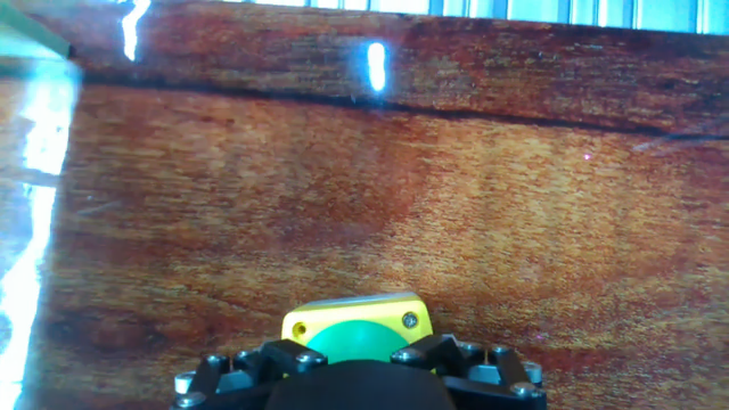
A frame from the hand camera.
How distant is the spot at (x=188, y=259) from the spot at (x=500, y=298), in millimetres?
Approximately 216mm.
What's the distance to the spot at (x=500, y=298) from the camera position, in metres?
Approximately 0.348m.
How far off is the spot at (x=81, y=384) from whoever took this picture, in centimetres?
Approximately 35.7cm.
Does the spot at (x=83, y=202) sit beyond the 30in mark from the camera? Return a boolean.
False
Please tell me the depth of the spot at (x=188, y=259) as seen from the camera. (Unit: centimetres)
Approximately 35.9cm.
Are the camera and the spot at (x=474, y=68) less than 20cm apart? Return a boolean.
False
